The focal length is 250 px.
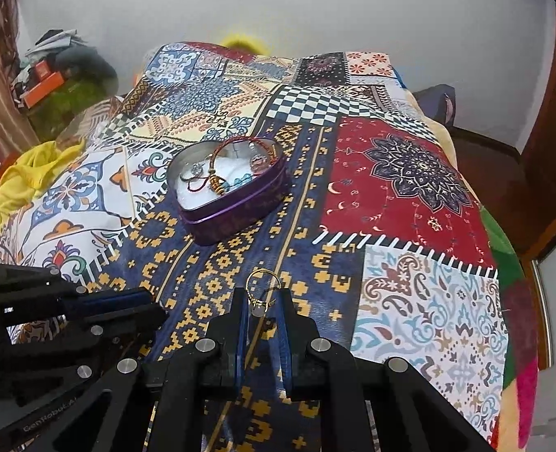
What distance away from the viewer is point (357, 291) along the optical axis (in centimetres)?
13.7

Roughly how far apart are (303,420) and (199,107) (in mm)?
347

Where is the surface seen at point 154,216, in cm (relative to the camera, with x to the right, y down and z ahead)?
(-10.7, -0.9, 20.1)

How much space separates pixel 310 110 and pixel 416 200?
0.604 ft

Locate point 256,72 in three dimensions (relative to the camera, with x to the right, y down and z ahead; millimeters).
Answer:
(-44, -359, 510)

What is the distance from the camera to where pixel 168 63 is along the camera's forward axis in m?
0.52

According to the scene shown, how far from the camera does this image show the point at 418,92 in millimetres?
1111

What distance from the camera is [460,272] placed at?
143mm

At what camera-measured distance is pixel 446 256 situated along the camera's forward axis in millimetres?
151

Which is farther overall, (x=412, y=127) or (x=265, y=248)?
(x=412, y=127)

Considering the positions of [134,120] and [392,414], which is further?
[134,120]

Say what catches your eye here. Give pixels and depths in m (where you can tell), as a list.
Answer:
- gold ring [261, 291]
- heart-shaped tin [239, 214]: 0.172 m

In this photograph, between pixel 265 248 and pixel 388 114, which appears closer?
pixel 265 248

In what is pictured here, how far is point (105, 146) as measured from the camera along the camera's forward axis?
257 millimetres

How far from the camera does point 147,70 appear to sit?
1.606 feet

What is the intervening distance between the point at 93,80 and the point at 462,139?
8.385ft

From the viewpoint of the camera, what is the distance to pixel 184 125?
11.17 inches

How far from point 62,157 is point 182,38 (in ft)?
3.71
